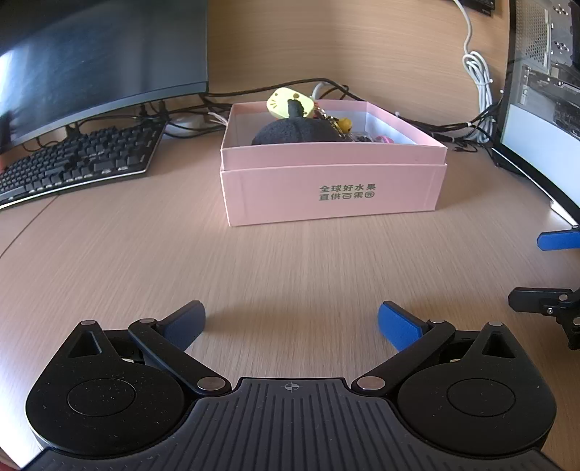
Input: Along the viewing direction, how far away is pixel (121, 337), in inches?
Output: approx. 3.2 inches
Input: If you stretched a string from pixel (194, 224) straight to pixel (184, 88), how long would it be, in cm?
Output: approx. 21.8 centimeters
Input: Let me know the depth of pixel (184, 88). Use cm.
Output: approx. 30.6 centimeters
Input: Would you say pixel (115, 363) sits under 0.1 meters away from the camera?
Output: yep
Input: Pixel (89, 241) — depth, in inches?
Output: approx. 8.0 inches
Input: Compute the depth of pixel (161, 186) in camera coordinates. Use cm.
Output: approx. 27.5 centimeters
